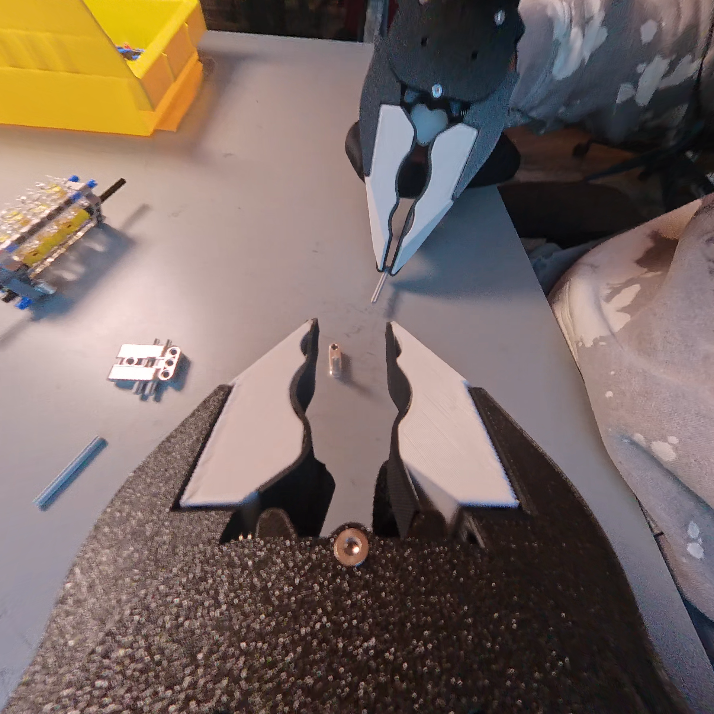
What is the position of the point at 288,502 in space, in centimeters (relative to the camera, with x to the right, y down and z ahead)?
(-1.6, 3.5, 7.1)

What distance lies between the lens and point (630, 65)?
0.249 m

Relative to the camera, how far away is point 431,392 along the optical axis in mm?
93

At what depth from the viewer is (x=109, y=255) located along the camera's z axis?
23.8 centimetres

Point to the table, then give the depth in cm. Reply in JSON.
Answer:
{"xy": [251, 251], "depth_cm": 25.2}

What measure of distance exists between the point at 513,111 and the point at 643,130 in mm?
142

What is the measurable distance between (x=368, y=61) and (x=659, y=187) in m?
1.860

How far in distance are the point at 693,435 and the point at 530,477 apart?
0.144m

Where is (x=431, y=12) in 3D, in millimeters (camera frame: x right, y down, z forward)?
(42, -194, 169)

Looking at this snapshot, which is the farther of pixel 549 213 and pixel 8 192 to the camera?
pixel 549 213

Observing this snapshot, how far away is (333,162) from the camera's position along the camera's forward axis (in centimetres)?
31.9

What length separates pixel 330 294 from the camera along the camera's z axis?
0.237m

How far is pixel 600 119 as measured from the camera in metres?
0.285

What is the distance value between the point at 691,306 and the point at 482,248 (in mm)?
146

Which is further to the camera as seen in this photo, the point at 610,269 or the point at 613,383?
the point at 610,269

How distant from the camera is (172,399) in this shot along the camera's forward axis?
18.9cm

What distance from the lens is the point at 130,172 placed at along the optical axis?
0.941ft

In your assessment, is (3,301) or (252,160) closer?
(3,301)
